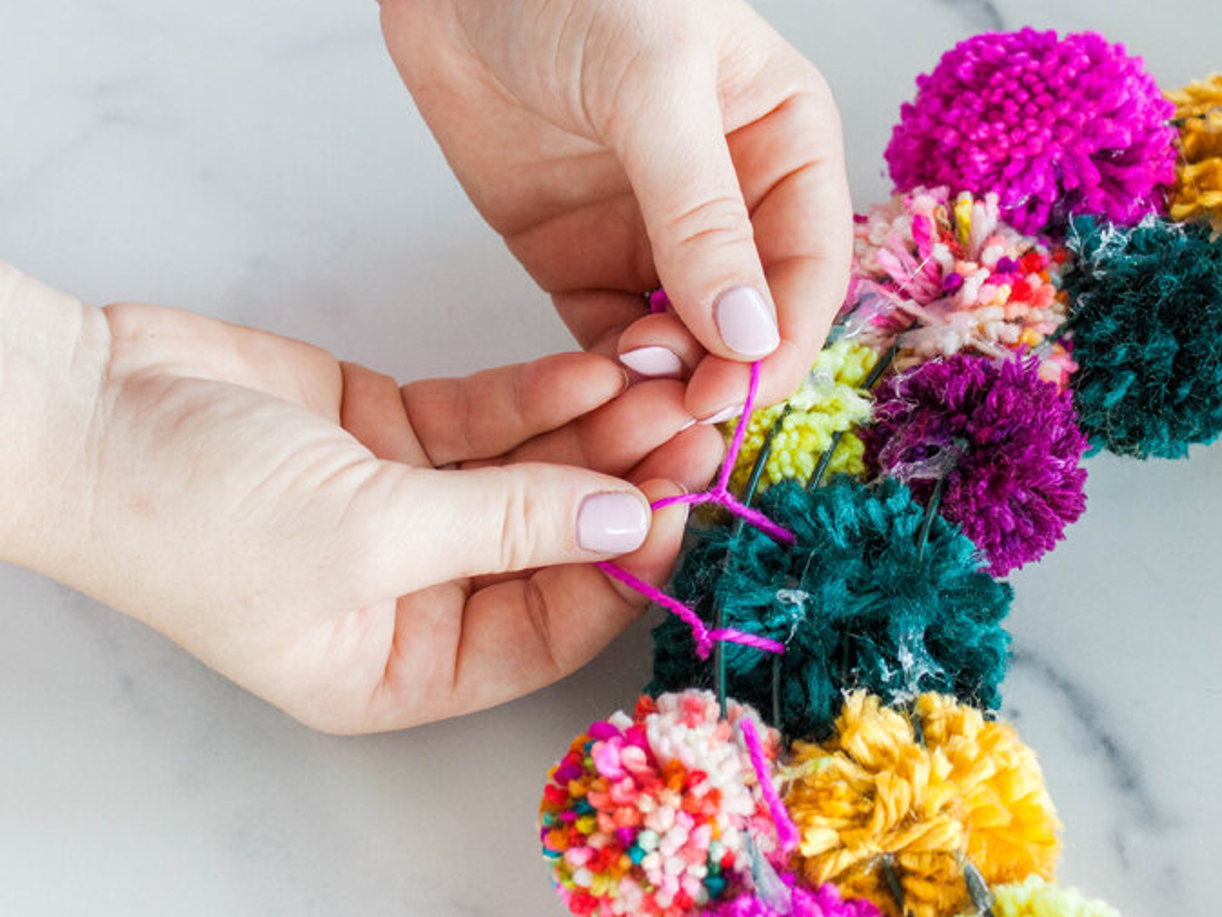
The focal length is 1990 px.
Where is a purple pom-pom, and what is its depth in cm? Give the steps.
Position in the image: (1041, 129)
Edges: (903, 115), (1175, 144)
Size in pixels = √((1175 − 903)² + (144 − 115)²) = 274 px
Actual size ≈ 6.8 cm
Distance = focal length × actual size / size in pixels = 1990 × 6.8 / 274 = 49.4 cm
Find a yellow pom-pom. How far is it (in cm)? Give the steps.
Position in the image: (812, 422)
Edges: (739, 493), (876, 354)
Size in pixels = √((876 − 739)² + (493 − 354)²) = 195 px
Actual size ≈ 4.6 cm
Distance = focal length × actual size / size in pixels = 1990 × 4.6 / 195 = 46.9 cm
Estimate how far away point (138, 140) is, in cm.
59.0
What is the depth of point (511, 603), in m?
0.484
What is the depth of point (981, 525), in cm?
46.2
